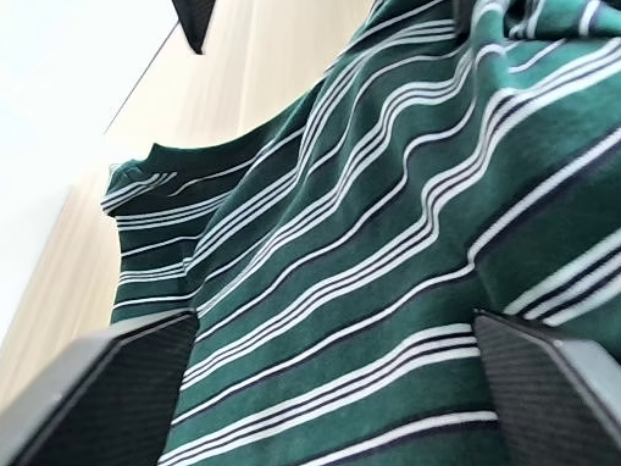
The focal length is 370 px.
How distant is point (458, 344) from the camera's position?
10.0cm

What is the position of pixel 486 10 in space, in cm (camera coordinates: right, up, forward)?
(5.6, 7.0, 12.4)

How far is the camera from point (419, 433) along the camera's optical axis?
94 millimetres

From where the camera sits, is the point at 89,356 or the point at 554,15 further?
the point at 554,15

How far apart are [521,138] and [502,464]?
0.080 metres

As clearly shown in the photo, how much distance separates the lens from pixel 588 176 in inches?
3.31

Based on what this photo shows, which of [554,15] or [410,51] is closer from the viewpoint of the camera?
[554,15]

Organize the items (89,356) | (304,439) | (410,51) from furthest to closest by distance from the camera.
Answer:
(410,51), (304,439), (89,356)

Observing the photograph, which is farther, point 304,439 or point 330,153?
point 330,153

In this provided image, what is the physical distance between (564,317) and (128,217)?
270mm

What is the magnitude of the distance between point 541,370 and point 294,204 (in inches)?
5.07

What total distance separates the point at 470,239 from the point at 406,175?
36 millimetres

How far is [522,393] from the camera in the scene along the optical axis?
0.070m

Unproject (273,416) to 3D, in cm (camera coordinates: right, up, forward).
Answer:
(-1.4, -6.9, 13.2)

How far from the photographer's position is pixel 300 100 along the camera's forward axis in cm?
20.9

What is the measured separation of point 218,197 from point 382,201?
14.1 centimetres

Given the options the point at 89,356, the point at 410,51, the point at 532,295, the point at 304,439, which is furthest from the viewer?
the point at 410,51

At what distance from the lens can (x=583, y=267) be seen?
0.081m

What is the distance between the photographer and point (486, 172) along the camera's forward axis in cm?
10.3

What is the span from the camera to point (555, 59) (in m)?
0.104

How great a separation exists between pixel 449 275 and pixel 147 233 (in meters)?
0.220

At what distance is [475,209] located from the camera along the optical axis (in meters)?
0.103

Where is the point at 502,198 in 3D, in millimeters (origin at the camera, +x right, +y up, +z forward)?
(51, 9, 97)
